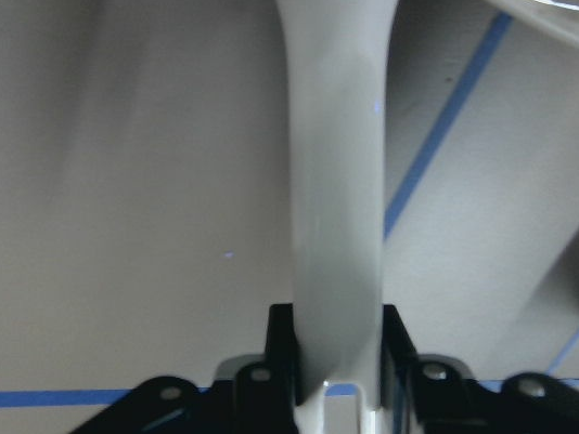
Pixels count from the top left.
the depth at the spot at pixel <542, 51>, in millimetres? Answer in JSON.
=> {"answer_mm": 226}
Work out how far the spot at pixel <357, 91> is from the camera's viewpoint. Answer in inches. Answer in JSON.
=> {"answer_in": 4.9}
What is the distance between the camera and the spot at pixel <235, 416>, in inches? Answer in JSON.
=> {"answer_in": 3.8}
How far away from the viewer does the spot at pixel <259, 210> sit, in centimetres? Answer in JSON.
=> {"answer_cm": 22.0}
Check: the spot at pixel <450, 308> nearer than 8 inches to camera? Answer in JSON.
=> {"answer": false}
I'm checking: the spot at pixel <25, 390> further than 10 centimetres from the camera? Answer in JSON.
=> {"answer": true}
